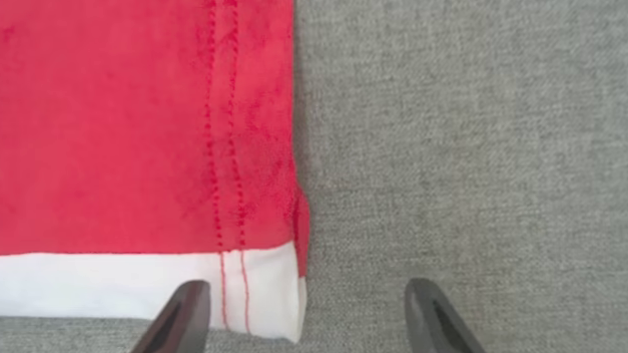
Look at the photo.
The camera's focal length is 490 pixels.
1. I'd like the distance from the camera to pixel x=239, y=117. Use meters.
0.120 metres
2. please estimate depth for pixel x=608, y=47
Use meters.
0.107 metres
3. Give the 3D distance separating pixel x=194, y=332 and pixel x=39, y=261. Use meters.
0.063 metres
